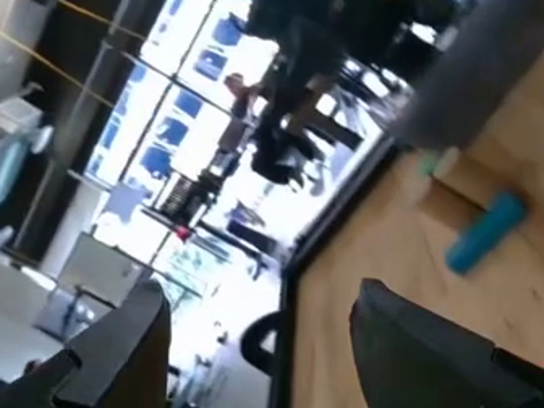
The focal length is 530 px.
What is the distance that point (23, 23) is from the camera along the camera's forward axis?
4103 mm

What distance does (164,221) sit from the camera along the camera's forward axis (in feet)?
12.854

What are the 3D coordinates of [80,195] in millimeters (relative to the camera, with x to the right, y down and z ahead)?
(-1657, -78, 4360)

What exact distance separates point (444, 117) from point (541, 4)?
13.0cm

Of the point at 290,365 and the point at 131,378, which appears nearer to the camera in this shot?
the point at 131,378

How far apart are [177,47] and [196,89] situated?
34.6cm

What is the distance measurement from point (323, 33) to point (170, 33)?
354.8cm

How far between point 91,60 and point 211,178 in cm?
145.6

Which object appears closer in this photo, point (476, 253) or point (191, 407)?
point (476, 253)

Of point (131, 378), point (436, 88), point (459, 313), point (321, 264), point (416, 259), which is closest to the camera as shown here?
point (131, 378)

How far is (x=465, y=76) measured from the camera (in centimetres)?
54.9

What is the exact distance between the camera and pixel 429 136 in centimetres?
57.6

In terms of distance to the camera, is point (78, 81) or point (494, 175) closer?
point (494, 175)

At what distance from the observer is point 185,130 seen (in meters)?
4.026

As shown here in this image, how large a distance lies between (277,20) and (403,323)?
575 mm

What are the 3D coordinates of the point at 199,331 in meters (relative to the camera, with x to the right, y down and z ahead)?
(-0.519, 0.903, 3.674)

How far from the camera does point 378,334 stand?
0.300 ft

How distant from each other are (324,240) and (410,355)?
71.7 centimetres

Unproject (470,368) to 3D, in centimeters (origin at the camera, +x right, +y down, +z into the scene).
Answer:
(2.5, 2.1, 7.0)

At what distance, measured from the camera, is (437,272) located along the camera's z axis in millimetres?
455

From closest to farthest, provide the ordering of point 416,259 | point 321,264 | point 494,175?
1. point 494,175
2. point 416,259
3. point 321,264

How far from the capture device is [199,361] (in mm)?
3491

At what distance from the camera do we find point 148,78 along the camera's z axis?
4.021 m
